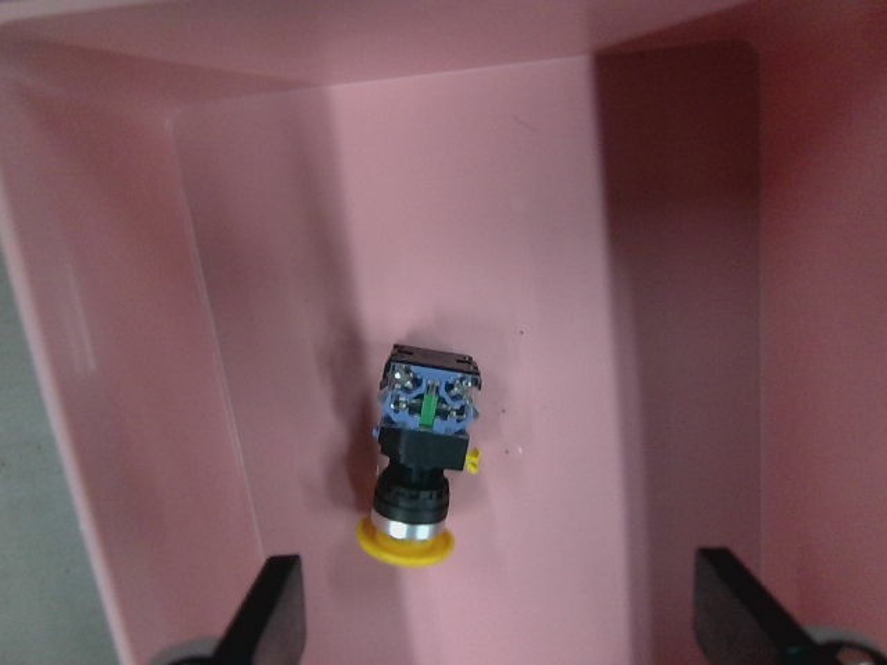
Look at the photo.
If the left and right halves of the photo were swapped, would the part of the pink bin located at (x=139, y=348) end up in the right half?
yes
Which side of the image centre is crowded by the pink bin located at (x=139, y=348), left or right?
left
